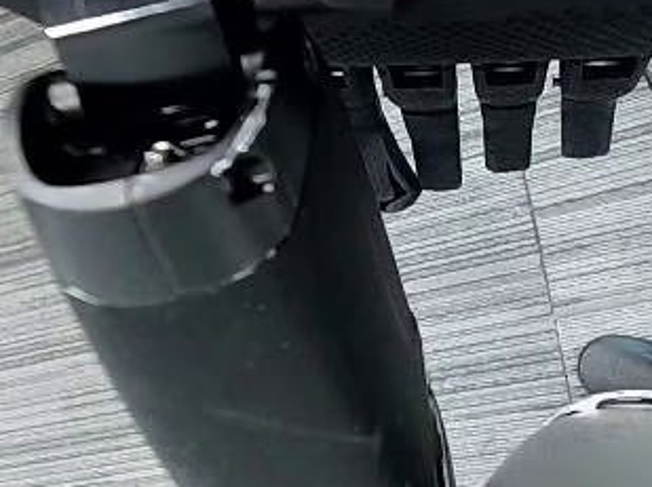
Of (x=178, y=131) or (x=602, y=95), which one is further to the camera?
(x=602, y=95)

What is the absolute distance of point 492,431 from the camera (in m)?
0.590

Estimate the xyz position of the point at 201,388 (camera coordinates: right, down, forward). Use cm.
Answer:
(-1.4, 1.7, 7.8)

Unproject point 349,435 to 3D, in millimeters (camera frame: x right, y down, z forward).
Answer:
(3, 25, 84)

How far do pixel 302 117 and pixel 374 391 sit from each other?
0.122 ft

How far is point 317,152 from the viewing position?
0.226 feet

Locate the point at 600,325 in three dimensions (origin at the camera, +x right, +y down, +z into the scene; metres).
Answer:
(0.249, 0.076, 0.549)

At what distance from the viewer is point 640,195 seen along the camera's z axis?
0.543 metres

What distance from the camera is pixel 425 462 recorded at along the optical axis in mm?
97

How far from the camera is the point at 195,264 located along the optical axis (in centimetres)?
6.6

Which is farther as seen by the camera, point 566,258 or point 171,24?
point 566,258

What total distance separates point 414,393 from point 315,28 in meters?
0.051

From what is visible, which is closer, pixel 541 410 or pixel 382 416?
pixel 382 416

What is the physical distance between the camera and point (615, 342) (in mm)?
535

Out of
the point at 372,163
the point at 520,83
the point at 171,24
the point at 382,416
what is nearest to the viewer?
the point at 171,24

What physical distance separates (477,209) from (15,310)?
0.645 meters

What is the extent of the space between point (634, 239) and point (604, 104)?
475 millimetres

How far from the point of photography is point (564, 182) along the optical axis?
580mm

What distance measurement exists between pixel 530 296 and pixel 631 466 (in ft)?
1.587

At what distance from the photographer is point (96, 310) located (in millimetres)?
73

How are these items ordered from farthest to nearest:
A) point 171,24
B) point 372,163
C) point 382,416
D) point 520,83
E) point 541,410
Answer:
point 541,410
point 372,163
point 520,83
point 382,416
point 171,24

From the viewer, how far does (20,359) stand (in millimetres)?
915
